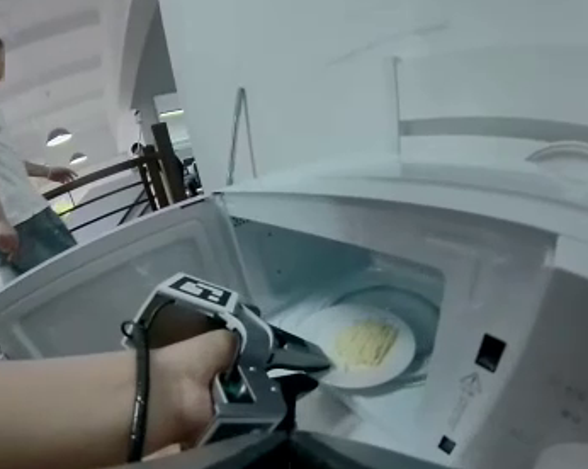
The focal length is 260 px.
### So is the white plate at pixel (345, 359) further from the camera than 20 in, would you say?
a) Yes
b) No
b

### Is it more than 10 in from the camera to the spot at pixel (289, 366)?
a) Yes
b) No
b

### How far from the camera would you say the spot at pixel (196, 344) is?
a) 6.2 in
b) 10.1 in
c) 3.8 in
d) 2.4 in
a

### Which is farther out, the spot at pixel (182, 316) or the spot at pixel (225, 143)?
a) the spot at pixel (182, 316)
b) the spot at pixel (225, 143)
b

